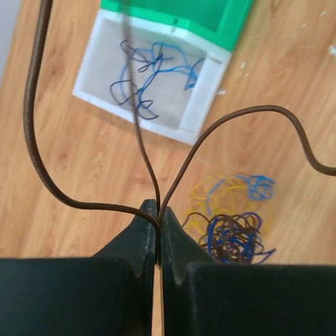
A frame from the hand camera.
The image puts point <46, 111> at a depth of 56.3 centimetres.
Comparing point <141, 242> and point <136, 200>, the more distant object is point <136, 200>.
Point <161, 225> is at a depth of 11.0 centimetres.
The actual distance between point <161, 225> and point <136, 200> is close to 35.8 centimetres.
Comparing point <14, 82> with point <183, 146>, the nearer to the camera is point <183, 146>.
